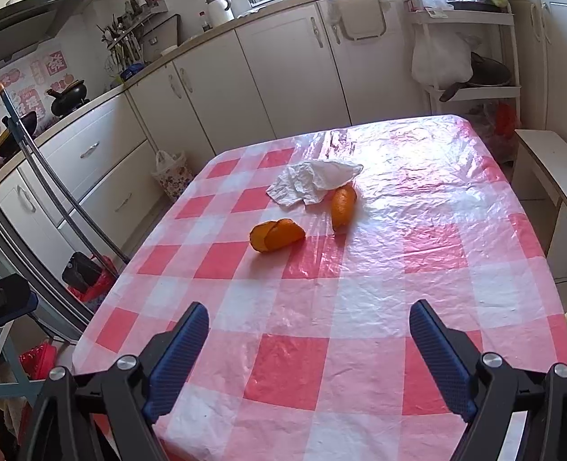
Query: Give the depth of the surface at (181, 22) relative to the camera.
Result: 134.7 centimetres
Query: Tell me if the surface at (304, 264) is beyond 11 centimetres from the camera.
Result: yes
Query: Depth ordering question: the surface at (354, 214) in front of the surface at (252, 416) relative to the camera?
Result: no
